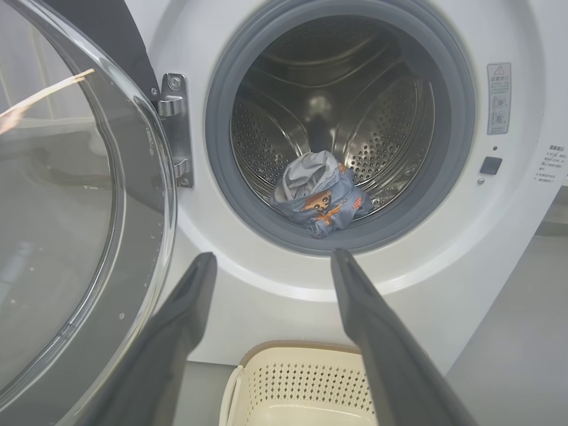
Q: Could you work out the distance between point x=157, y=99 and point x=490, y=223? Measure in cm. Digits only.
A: 45.0
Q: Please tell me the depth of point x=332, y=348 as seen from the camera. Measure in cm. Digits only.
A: 48.7
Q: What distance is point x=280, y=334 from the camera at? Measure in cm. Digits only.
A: 50.4
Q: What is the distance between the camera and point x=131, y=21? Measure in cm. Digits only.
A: 25.6
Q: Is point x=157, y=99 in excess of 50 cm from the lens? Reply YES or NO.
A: NO
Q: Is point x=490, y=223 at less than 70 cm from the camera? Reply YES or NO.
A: YES
